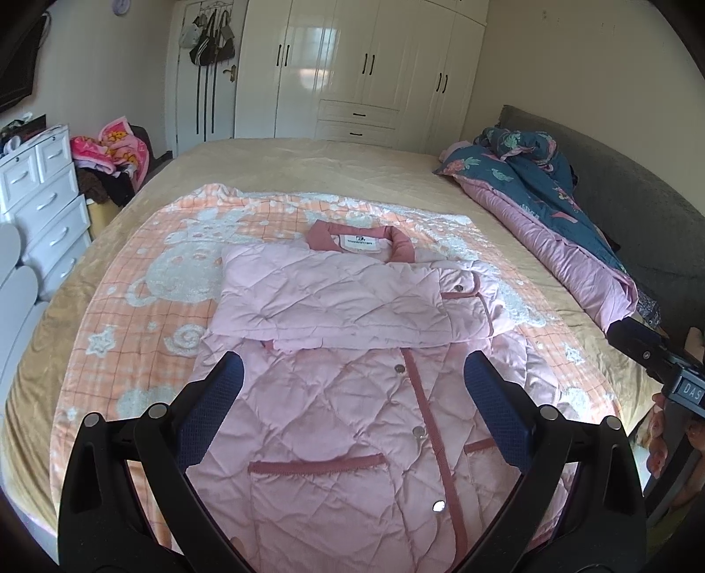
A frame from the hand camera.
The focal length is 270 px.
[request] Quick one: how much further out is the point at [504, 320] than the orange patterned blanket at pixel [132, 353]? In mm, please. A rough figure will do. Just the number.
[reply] 136
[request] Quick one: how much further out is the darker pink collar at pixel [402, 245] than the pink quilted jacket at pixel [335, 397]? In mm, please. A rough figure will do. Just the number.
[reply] 271
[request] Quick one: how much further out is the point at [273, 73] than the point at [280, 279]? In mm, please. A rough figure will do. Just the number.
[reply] 1439
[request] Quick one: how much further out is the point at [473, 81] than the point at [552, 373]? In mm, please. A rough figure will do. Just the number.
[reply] 1772
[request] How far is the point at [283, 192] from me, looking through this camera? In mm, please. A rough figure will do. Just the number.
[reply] 805
